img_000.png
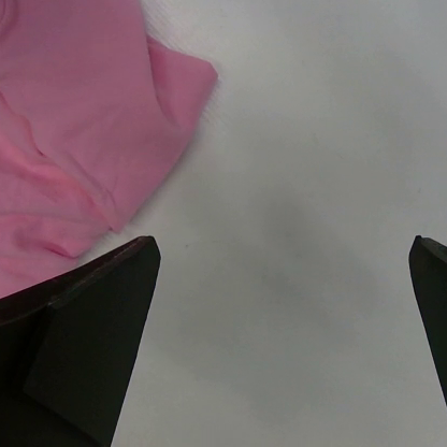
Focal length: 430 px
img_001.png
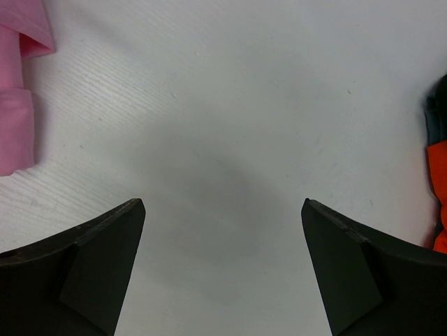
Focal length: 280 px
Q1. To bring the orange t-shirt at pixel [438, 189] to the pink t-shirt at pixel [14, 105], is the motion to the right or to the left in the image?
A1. left

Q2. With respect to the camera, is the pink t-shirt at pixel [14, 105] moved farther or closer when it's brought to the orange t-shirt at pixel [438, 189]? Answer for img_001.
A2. farther

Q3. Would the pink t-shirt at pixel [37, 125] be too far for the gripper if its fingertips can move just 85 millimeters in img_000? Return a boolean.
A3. True

